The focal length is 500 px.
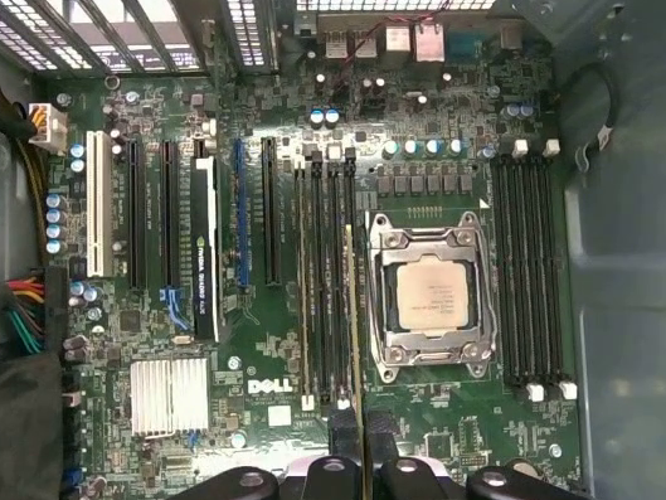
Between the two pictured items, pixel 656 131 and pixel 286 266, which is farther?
pixel 286 266

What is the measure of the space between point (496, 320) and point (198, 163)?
200 mm

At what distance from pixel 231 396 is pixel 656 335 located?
0.759ft

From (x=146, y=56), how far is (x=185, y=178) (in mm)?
73

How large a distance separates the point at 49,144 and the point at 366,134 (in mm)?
187

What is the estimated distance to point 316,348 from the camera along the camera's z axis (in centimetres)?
30.2

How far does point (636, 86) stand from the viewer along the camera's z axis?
25.2cm

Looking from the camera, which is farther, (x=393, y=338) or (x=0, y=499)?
(x=393, y=338)

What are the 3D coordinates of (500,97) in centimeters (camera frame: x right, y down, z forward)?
(10.8, -9.9, 32.1)

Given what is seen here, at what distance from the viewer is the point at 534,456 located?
1.014ft

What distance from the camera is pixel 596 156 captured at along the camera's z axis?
29.1 centimetres

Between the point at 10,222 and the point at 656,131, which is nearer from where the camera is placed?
the point at 656,131

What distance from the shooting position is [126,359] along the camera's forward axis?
0.298m

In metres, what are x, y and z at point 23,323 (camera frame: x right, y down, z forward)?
(-0.162, 0.038, 0.259)

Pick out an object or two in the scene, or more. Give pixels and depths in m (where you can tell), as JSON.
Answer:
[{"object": "socket", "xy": [428, 299], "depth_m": 0.303}, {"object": "stick", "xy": [354, 334]}]

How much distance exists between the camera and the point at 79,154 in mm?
293

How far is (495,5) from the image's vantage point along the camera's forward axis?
28.0cm

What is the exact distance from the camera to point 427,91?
317 millimetres
